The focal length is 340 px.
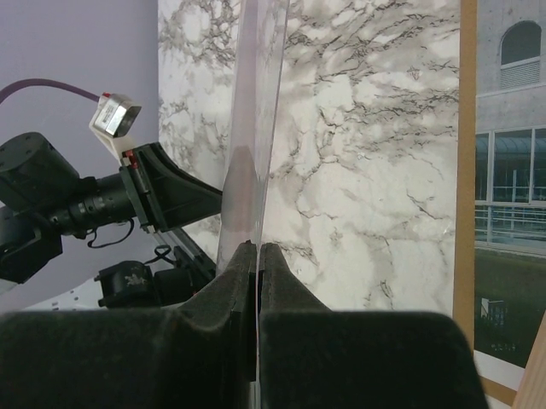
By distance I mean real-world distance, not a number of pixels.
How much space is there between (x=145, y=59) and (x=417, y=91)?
0.67 meters

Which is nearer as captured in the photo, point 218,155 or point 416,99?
point 416,99

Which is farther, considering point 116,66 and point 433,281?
point 116,66

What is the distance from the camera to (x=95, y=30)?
0.65m

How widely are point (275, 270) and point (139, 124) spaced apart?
734 millimetres

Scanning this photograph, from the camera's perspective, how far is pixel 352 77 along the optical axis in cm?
25.8

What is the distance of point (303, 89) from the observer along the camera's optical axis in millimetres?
308

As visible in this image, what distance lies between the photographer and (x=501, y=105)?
0.17 meters

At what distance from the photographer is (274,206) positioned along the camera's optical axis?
0.37 metres

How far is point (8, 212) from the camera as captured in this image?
36.3 cm

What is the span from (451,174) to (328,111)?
0.12 m

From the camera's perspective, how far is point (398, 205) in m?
0.23

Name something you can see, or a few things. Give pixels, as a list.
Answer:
- clear pane (252, 170)

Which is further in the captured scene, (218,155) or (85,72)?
(85,72)

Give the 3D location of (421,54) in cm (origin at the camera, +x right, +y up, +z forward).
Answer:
(9.3, 9.6, 20.9)

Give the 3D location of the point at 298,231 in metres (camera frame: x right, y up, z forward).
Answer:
(0.023, -0.025, 0.336)

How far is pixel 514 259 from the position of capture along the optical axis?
174 millimetres

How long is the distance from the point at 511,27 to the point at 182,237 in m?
0.57
